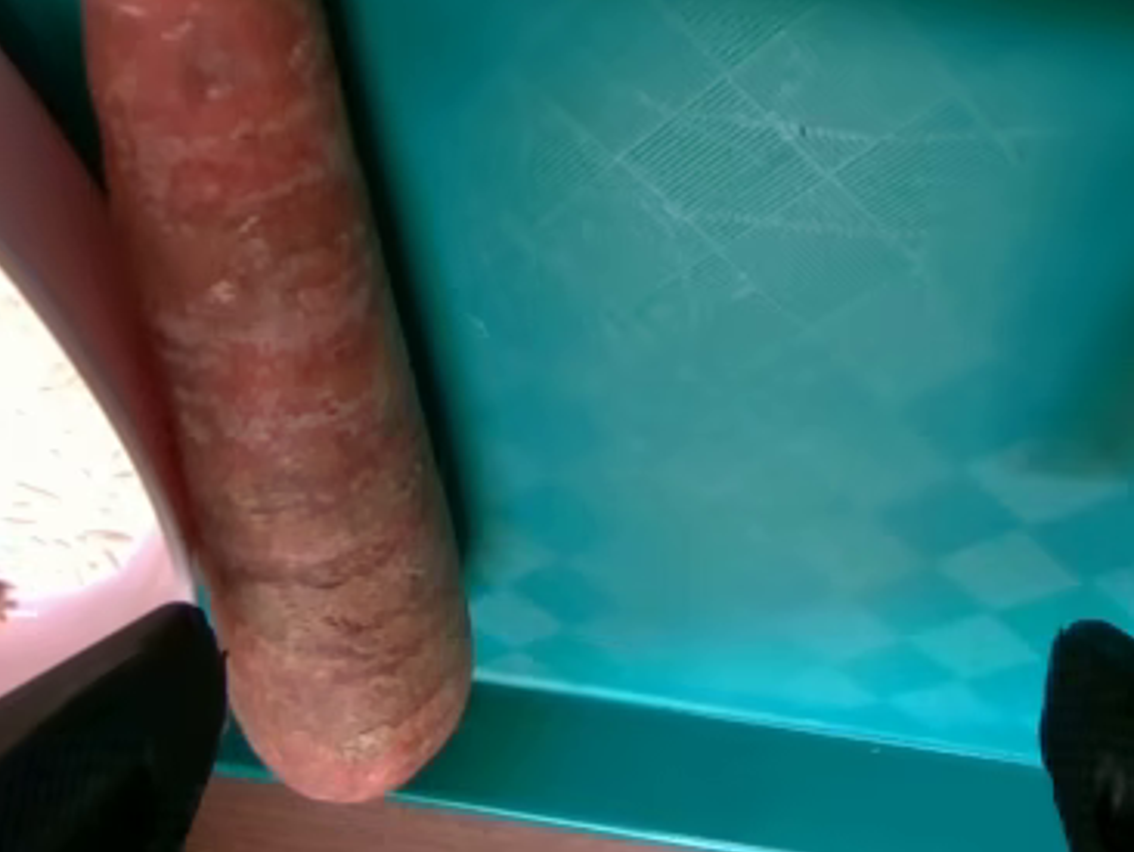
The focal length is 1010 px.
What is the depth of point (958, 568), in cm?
11.7
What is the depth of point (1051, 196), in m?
0.082
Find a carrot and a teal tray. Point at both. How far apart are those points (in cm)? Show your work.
Carrot: pixel (311, 506), depth ~ 9.5 cm
Teal tray: pixel (993, 100), depth ~ 7.7 cm
Difference across the image ~ 6.8 cm
Depth difference = 9.5 - 7.7 = 1.8 cm
Distance = sqrt(difference across the image**2 + depth difference**2) = sqrt(6.8**2 + 1.8**2) = 7.0 cm
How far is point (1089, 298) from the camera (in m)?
0.087
